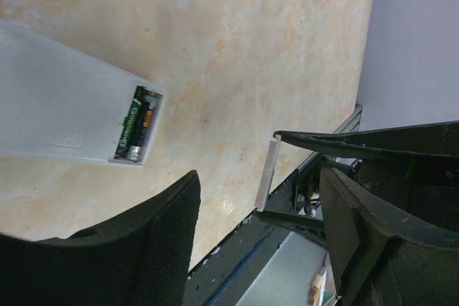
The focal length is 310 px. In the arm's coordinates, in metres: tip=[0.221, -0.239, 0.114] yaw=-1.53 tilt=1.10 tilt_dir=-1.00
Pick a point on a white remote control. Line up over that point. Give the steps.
White remote control: pixel (36, 106)
Where the gripper would land: (140, 138)
Error right in the picture ≈ -0.054 m
Error up in the picture ≈ 0.036 m
Picture right, in the arm's axes = (cos(yaw), sin(yaw)) = (cos(-1.53), sin(-1.53)) = (0.041, -0.999)
Picture up, in the arm's axes = (-sin(yaw), cos(yaw)) = (0.999, 0.041)
Move = error right × picture right + error up × picture up = -0.054 × (0.041, -0.999) + 0.036 × (0.999, 0.041) = (0.034, 0.055) m
Target = tip + move = (0.221, -0.239) + (0.034, 0.055) = (0.255, -0.184) m
Length of the move = √(0.034² + 0.055²) = 0.065 m
Lined up to begin with (within 0.02 m)? 0.065 ≥ 0.02, so no
